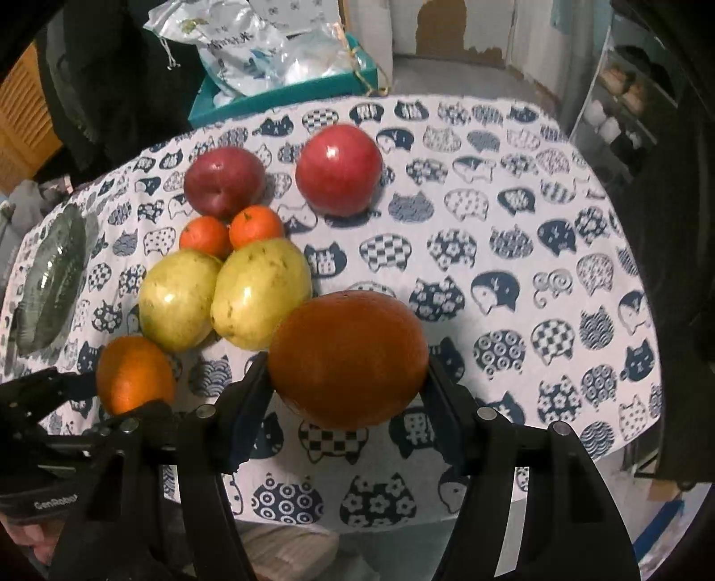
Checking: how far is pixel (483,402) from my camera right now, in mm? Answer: 150mm, roughly.
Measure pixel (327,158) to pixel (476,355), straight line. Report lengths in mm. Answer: The distance is about 168mm.
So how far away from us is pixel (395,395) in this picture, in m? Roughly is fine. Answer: Close to 0.09m.
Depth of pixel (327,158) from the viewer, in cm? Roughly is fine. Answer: I'd estimate 18cm.
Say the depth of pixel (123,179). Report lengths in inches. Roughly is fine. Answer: The depth is 11in.
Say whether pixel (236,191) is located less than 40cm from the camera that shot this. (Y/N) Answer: Y
